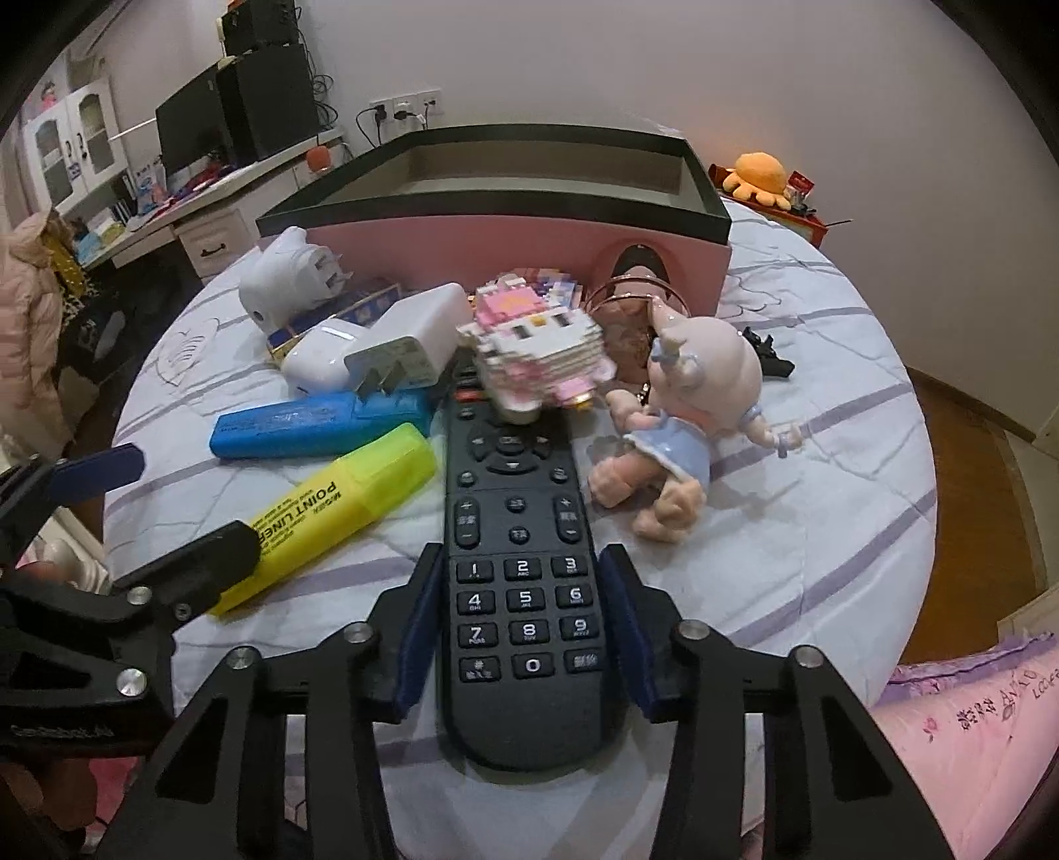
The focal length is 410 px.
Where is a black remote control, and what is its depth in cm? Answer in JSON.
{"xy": [531, 682], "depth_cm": 8.7}
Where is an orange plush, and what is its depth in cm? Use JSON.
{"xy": [759, 177], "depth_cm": 70.7}
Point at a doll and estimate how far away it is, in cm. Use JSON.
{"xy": [703, 371], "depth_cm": 11.1}
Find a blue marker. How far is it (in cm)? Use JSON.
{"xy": [329, 425], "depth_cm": 14.3}
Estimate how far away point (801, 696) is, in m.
0.053
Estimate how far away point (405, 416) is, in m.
0.146
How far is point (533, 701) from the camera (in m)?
0.084
